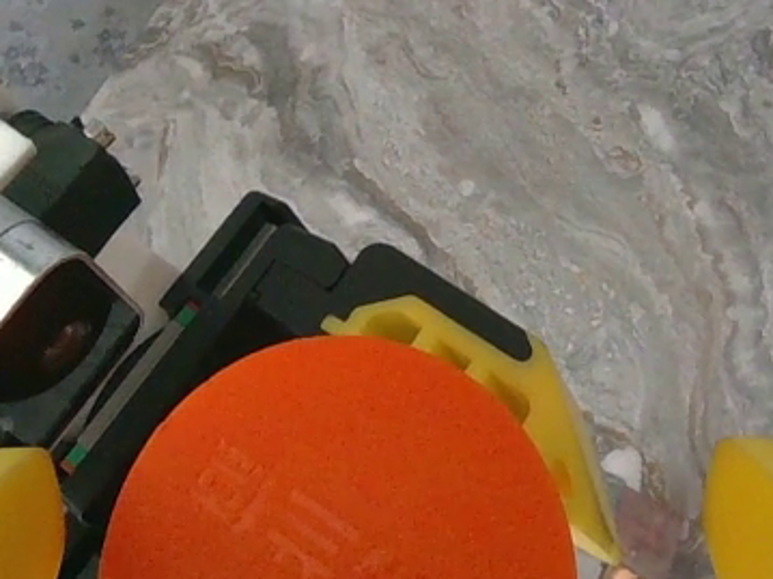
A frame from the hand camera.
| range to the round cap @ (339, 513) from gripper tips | 0.010 m |
